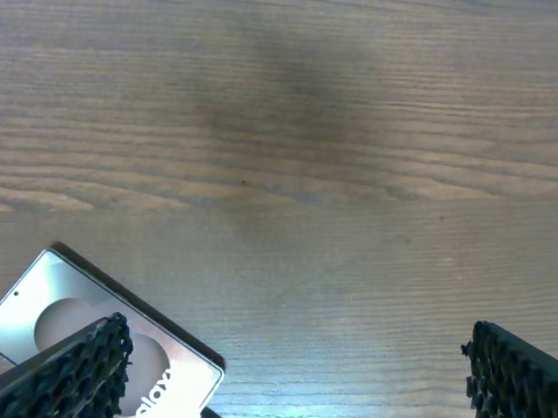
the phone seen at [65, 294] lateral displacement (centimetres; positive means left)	17.5
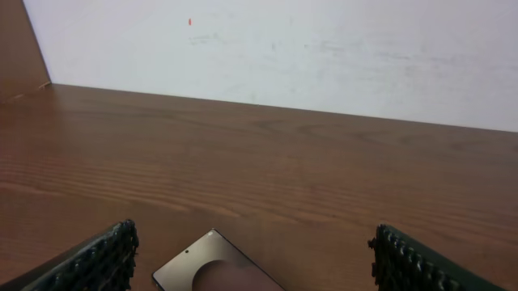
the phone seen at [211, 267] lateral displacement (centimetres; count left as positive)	4.6
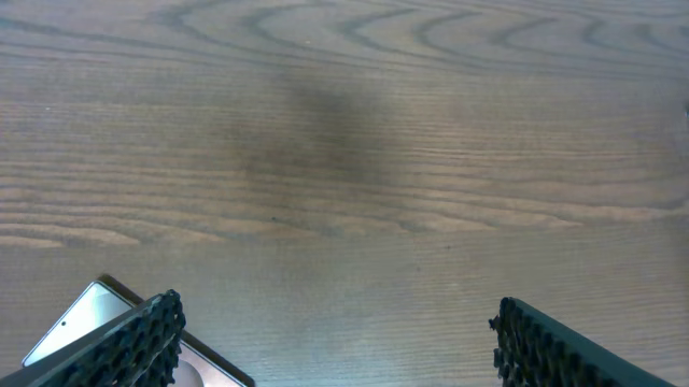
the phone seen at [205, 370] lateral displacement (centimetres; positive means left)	11.3
